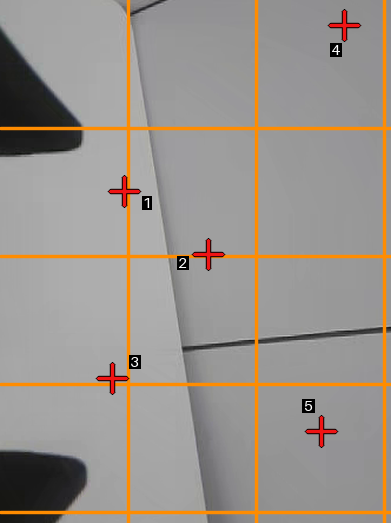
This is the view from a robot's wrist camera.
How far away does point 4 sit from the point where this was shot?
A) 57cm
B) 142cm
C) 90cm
A
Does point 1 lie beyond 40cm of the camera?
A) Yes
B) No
A
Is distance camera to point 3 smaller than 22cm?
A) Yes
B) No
B
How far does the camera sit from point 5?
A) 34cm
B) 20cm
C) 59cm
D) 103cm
C
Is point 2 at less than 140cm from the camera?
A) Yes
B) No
A
